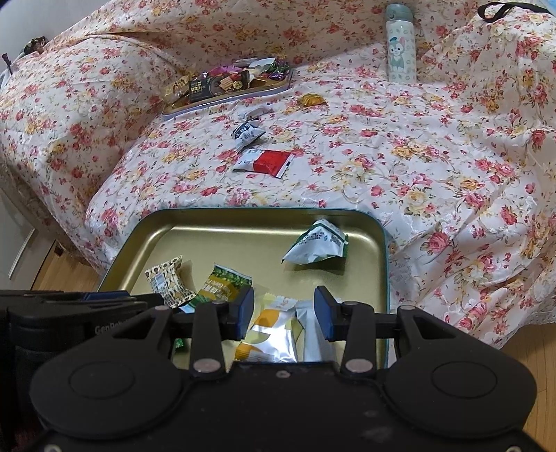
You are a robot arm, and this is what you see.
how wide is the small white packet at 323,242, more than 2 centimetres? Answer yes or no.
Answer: Yes
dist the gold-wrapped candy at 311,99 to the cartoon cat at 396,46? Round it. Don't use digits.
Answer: Twenty-five centimetres
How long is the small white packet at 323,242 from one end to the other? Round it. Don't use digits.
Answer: Six centimetres
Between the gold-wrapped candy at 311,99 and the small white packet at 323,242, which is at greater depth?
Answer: The gold-wrapped candy
